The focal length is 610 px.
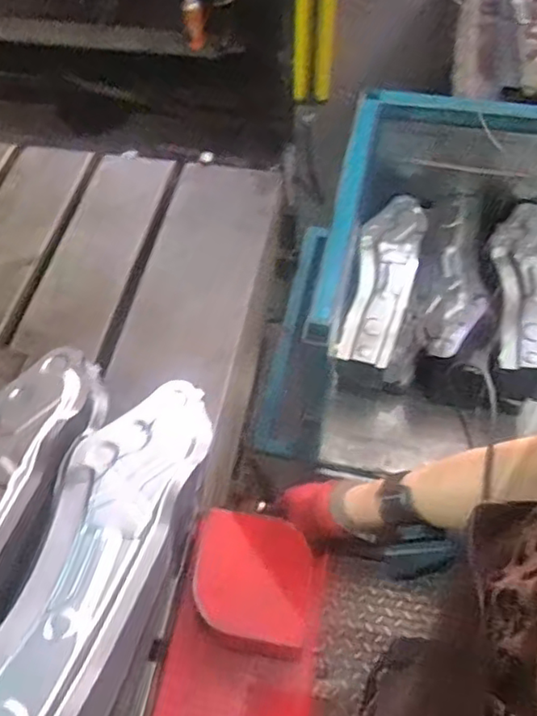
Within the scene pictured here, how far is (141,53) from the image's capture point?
2364 mm

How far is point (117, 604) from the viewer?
20.53 inches

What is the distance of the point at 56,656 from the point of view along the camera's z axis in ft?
1.571

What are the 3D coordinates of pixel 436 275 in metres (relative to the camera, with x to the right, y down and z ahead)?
(0.340, -0.167, 1.245)

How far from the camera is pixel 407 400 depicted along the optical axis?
1.258 metres

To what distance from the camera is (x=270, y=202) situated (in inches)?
39.96

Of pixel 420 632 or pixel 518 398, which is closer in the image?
pixel 420 632

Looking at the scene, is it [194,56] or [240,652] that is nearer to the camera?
[240,652]

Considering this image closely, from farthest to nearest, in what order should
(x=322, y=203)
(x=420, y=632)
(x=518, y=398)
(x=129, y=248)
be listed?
(x=322, y=203), (x=518, y=398), (x=129, y=248), (x=420, y=632)

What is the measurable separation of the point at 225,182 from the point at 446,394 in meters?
0.613

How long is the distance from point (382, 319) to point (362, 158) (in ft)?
1.142

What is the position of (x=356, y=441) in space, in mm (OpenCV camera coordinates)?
(176, 168, 1230)

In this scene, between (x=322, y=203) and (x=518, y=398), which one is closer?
(x=518, y=398)

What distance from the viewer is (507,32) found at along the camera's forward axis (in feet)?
6.986

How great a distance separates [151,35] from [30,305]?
1.888m

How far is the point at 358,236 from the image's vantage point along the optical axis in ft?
4.352

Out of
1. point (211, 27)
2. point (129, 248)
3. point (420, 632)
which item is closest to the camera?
point (420, 632)

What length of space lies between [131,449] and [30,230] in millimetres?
478

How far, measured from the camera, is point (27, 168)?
1026mm

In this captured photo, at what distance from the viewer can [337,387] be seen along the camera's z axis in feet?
4.101

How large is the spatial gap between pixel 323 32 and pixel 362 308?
0.513 metres

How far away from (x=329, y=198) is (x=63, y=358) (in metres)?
0.801

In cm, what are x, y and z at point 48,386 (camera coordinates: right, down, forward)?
(-24.6, 3.1, 67.8)
